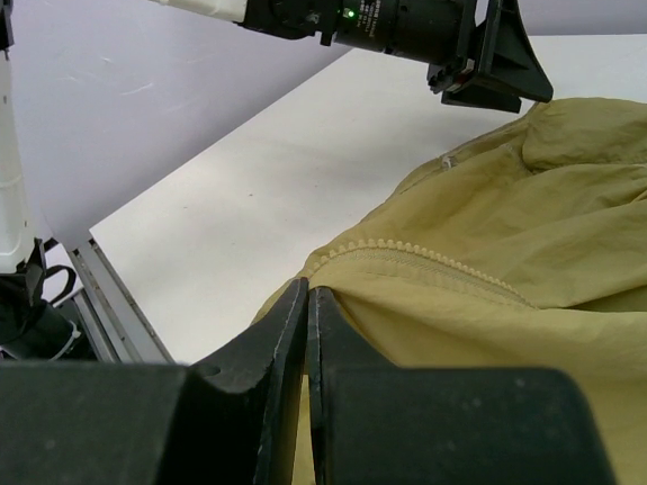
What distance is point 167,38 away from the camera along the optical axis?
29.84 inches

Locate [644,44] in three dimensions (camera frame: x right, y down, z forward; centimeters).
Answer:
(40.5, -25.0, 54.6)

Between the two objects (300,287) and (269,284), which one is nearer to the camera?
(300,287)

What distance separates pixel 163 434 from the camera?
0.030m

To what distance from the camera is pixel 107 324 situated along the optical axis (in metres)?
0.533

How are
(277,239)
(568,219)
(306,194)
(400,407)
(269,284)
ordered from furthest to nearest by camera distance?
(306,194), (277,239), (269,284), (568,219), (400,407)

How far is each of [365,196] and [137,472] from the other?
0.505m

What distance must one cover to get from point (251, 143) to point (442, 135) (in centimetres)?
35.0

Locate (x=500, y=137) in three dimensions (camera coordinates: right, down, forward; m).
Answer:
(0.186, -0.110, 0.459)

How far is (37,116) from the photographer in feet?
2.251

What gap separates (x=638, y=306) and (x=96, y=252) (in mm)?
691

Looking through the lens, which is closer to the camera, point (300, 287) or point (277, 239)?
point (300, 287)

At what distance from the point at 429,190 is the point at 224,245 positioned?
0.270 metres

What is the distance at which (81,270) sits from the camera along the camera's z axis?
0.657m

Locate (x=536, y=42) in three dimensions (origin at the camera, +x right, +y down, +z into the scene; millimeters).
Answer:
(324, -306, 662)

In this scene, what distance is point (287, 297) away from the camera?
0.123 meters

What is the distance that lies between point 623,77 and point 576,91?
53 mm

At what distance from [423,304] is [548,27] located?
705 mm

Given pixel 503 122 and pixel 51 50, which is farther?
pixel 51 50

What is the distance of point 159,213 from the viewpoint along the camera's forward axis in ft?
2.302

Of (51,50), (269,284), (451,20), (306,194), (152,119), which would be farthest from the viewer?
(152,119)

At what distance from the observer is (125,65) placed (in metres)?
0.734

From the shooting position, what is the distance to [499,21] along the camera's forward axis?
366 mm
